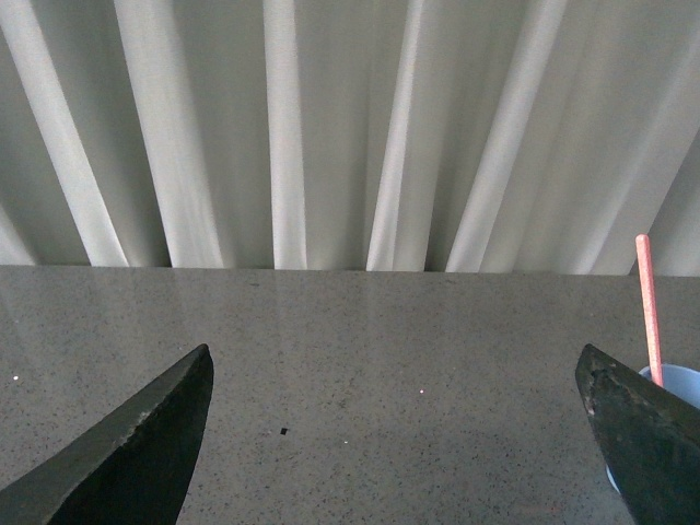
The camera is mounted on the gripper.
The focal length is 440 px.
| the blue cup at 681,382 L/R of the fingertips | right |
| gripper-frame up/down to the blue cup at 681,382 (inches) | 6.4 down |
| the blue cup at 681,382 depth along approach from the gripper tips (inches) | 6.1 |
